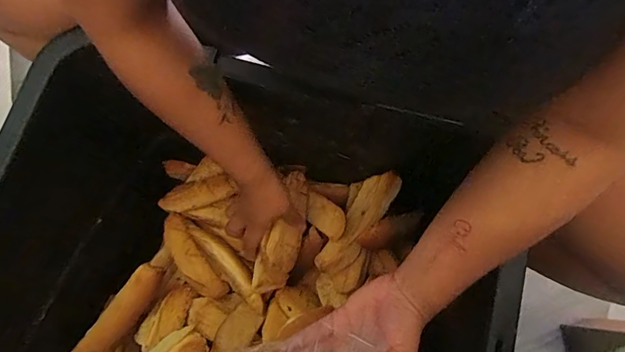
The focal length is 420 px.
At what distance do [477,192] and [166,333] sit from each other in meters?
0.406

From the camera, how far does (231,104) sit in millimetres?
392

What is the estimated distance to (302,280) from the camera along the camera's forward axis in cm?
55.3

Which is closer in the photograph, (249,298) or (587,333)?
(249,298)

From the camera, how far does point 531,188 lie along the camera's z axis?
0.982ft

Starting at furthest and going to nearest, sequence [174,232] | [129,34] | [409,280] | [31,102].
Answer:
[174,232], [31,102], [409,280], [129,34]

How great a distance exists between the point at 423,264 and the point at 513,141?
0.121 meters

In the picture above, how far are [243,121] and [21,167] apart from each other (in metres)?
0.210

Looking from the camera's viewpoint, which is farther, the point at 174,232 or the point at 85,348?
the point at 174,232

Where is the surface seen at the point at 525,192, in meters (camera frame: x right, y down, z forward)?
(0.152, 0.012, 0.301)

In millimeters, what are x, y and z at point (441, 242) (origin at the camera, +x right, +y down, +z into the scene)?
(105, 54, 343)

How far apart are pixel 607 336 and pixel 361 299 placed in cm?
40.3

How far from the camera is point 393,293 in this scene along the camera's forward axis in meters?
0.361

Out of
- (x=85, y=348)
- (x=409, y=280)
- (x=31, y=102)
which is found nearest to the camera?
(x=409, y=280)

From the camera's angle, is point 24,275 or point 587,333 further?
point 587,333

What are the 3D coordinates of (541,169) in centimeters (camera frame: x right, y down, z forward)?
(16.0, -0.5, 29.5)

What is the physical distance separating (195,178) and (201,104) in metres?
0.261

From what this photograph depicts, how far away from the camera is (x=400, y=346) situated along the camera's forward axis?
1.110 feet

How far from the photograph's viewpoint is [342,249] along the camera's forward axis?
50.3 centimetres

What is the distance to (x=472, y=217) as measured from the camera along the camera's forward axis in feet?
1.069

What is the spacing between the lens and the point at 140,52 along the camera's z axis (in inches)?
12.24

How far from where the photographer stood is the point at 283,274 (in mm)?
493

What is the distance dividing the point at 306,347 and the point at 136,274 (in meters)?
0.248
